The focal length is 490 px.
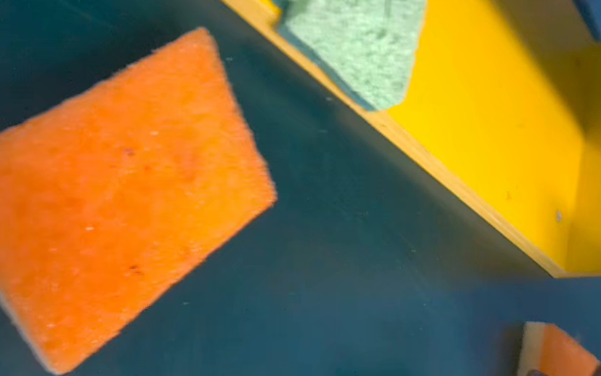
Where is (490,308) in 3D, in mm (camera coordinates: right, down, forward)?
(138, 86, 384)

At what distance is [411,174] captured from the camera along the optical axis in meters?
0.323

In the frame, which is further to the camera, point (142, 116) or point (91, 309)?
point (142, 116)

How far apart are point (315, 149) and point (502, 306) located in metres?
0.223

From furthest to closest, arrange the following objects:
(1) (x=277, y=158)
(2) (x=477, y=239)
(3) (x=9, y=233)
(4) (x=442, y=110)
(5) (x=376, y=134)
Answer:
(2) (x=477, y=239) > (4) (x=442, y=110) > (5) (x=376, y=134) > (1) (x=277, y=158) > (3) (x=9, y=233)

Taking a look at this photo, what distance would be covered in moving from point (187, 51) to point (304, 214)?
0.319 feet

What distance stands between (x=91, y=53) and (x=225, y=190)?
0.220 feet

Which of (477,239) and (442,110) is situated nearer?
(442,110)

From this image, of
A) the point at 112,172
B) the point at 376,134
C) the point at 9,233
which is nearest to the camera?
the point at 9,233

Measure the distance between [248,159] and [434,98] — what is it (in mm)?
155

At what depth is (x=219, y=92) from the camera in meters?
0.199

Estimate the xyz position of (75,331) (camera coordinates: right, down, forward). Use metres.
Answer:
(-0.072, 0.042, 0.143)

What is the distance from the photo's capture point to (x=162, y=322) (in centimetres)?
18.7

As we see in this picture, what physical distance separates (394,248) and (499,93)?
140mm

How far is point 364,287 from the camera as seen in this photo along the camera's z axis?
282 mm

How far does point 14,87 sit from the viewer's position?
16.2cm

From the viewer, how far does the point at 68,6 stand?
181mm

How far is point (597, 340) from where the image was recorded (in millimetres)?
542

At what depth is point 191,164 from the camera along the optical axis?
18.5 centimetres

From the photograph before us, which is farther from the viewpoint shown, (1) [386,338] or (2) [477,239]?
(2) [477,239]

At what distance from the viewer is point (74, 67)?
0.179m

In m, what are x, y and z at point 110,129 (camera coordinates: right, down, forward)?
(-0.063, -0.018, 0.163)

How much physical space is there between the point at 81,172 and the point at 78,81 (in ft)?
0.135
